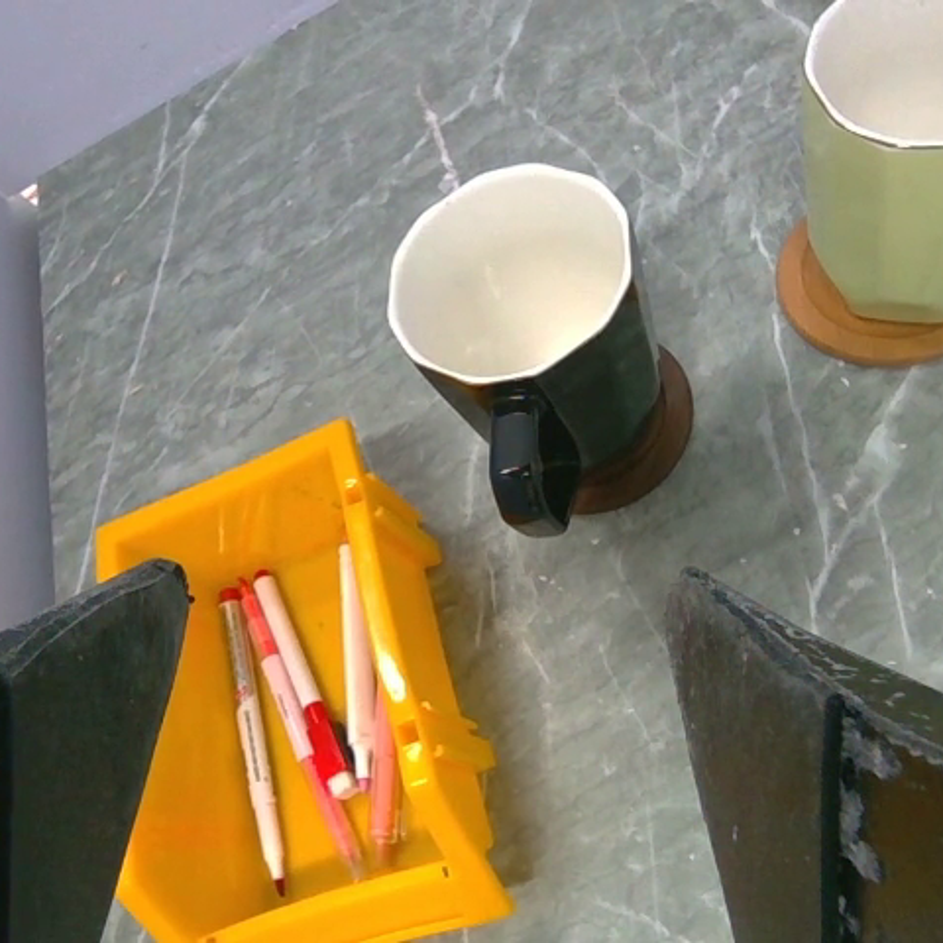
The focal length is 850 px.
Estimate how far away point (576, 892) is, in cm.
30.4
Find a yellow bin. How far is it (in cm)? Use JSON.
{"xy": [270, 515], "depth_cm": 35.6}
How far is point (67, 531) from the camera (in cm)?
46.4
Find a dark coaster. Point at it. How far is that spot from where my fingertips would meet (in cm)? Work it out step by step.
Where the fingertips would meet: pixel (421, 577), depth ≈ 14.9 cm
Dark coaster: pixel (615, 482), depth ≈ 34.6 cm
Ahead = object depth − fingertip depth = 34.6 − 14.9 = 19.7 cm
Right of the fingertips ≈ 7.1 cm
Down from the fingertips ≈ -1.5 cm
Straight-line distance = √(ahead² + right² + down²) = √(19.7² + 7.1² + (-1.5)²) = 21.0 cm
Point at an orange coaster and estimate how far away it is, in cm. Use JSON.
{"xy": [853, 338], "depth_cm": 34.0}
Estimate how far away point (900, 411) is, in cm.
33.0
